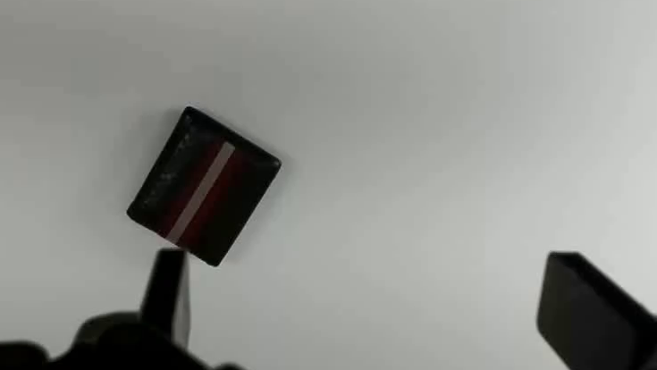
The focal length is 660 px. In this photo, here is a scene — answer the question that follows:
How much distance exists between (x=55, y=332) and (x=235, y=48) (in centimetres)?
29.7

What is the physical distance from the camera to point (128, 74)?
19.65 inches

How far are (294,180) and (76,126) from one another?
0.182 metres

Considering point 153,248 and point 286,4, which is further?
point 153,248

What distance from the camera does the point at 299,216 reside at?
21.64 inches

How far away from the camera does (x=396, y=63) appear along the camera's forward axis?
520mm

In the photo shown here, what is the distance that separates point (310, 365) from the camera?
0.594 meters

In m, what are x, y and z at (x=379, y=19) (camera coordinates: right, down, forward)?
(0.037, -0.126, 0.509)

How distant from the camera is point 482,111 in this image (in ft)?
1.769

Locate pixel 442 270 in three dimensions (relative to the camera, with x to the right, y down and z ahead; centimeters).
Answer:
(9.5, 7.4, 57.8)

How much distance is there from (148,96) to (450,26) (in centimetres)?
23.8

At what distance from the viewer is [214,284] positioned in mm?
560

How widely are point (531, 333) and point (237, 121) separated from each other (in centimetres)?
32.1

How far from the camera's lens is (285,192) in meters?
0.542

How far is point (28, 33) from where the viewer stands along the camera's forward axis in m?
0.481

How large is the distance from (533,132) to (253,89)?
0.741 feet

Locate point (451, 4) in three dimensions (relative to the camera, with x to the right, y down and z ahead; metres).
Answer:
(0.091, -0.136, 0.512)

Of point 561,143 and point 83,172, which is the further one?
point 561,143

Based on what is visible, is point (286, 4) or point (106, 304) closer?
point (286, 4)

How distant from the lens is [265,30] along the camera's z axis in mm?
502

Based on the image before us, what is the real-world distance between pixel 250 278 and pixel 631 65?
1.132 feet
